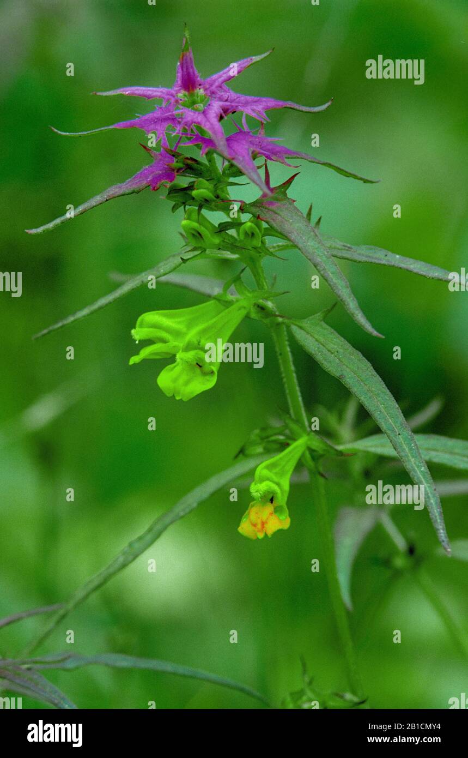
closer one (the lance-shaped green leaf seen at (x=133, y=664), the flower cluster): the flower cluster
depth reading for the flowering plant: 19 centimetres
est. distance the green stem seen at (x=316, y=489) to the flowering plant seen at (x=255, y=299): 4 centimetres
the spot at (x=236, y=629) depth value: 30 centimetres
measured depth of the green stem seen at (x=316, y=489): 20 centimetres
straight-line distance the lance-shaped green leaf seen at (x=133, y=664) to the flower cluster seen at (x=199, y=128): 10 centimetres
dist the spot at (x=281, y=599) to the spot at (x=9, y=638): 7 centimetres
